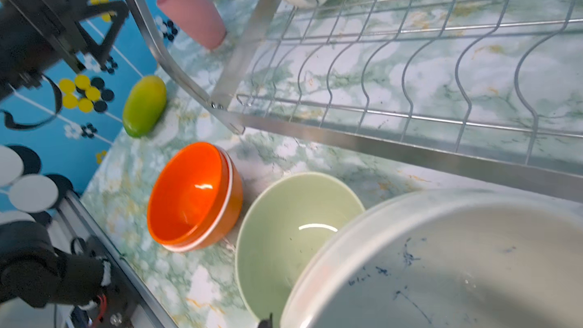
<question>Length of the green-yellow fruit (longest side)? Round it.</question>
<answer>12 centimeters</answer>
<question>The green-yellow fruit vs the sage green bowl, which is nearer the lens?</question>
<answer>the sage green bowl</answer>
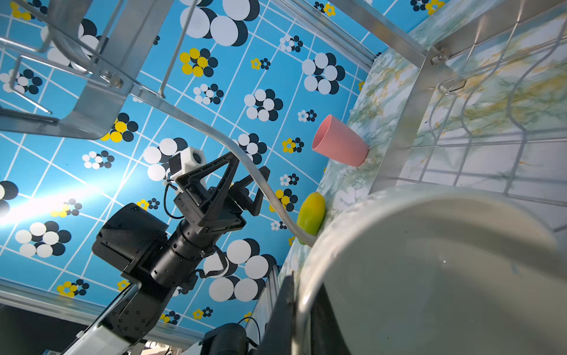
<question>Length of the pink cup (longest side)? Round it.</question>
<answer>12 centimeters</answer>
<question>The pink cup vs the yellow-green fruit, which is nearer the lens?</question>
<answer>the pink cup</answer>
